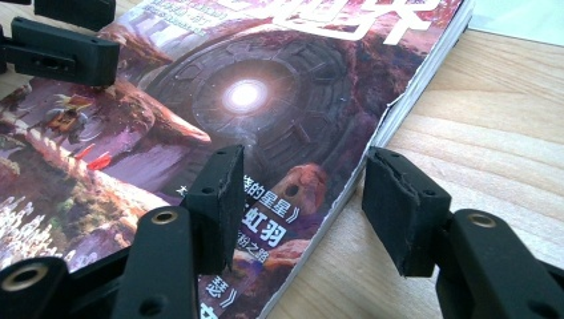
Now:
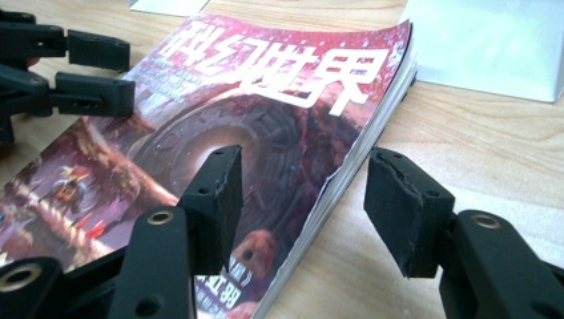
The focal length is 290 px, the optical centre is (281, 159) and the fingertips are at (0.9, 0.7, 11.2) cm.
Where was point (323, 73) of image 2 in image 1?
[373, 6]
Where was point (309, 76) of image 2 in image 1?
[355, 10]
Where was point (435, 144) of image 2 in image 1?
[505, 93]
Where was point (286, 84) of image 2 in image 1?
[328, 19]
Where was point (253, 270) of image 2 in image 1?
[300, 205]
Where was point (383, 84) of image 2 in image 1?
[450, 8]
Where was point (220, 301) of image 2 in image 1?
[260, 238]
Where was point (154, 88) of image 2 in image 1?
[170, 20]
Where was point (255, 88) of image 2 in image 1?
[291, 24]
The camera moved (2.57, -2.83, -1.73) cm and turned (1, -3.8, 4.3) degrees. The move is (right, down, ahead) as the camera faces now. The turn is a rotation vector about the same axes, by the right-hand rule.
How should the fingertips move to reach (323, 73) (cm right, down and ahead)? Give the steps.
Same point in image 1: (373, 6)
Lens distortion: small
Corrected for the turn = (373, 6) rotated by (-1, 3.8, -4.3) degrees = (382, 2)
Shift in y = 2 - 73 = -71 px
Pixels from centre = 2 - 159 = -157 px
Depth = (focal length * move down - pixels from centre * move ahead) / shift = (290 * (-2.83) - (-157) * (-1.73)) / (-71) = (-820.7 - 271.61) / (-71) = -1092.31 / (-71) = 15.4 cm
Right of the camera = (x - centre x) * depth / focal length = (323 - 281) * 15.4 / 290 = 2.2 cm
Down from the camera = (y - centre y) * depth / focal length = (73 - 159) * 15.4 / 290 = -4.6 cm
From the fingertips = (right, down, depth) - fingertips = (2.2, -4.6, 15.4) - (0.9, 0.7, 11.2) = (1.3, -5.3, 4.2) cm
If I closed now, would that point be between the fingertips? no
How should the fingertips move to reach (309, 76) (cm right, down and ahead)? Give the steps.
Same point in image 1: (355, 10)
Lens distortion: small
Corrected for the turn = (355, 10) rotated by (-1, 3.8, -4.3) degrees = (364, 8)
Shift in y = 8 - 76 = -68 px
Pixels from centre = 8 - 159 = -151 px
Depth = (focal length * move down - pixels from centre * move ahead) / shift = (290 * (-2.83) - (-151) * (-1.73)) / (-68) = (-820.7 - 261.23) / (-68) = -1081.93 / (-68) = 15.9 cm
Right of the camera = (x - centre x) * depth / focal length = (309 - 281) * 15.9 / 290 = 1.5 cm
Down from the camera = (y - centre y) * depth / focal length = (76 - 159) * 15.9 / 290 = -4.6 cm
From the fingertips = (right, down, depth) - fingertips = (1.5, -4.6, 15.9) - (0.9, 0.7, 11.2) = (0.6, -5.3, 4.7) cm
If I closed now, would that point be between the fingertips? no
